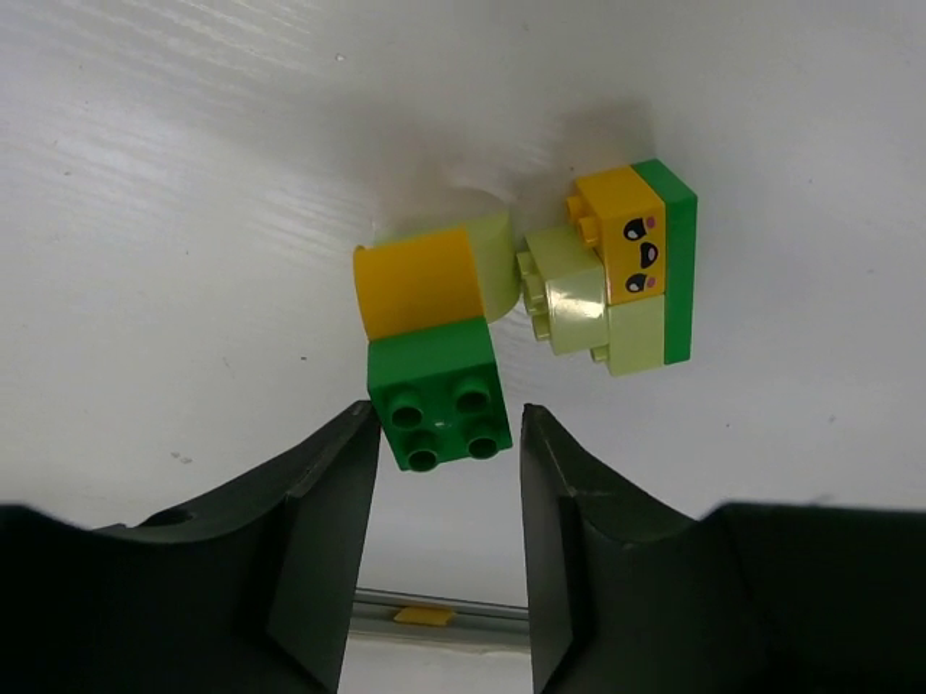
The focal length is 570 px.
Can you tell me the distance from the gripper's fingers to the green brick at (x=431, y=379) in m? Leave out the unit.
0.015
